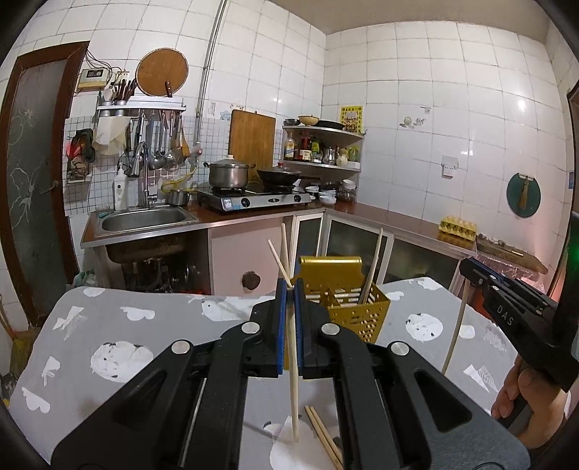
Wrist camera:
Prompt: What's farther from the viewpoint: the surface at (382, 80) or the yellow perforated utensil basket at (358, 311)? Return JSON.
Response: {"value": "surface at (382, 80)"}

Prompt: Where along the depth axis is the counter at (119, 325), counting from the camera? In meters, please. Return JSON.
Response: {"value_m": 0.302}

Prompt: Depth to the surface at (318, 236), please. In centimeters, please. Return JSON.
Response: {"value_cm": 168.0}

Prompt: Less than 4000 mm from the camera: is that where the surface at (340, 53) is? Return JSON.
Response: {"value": true}

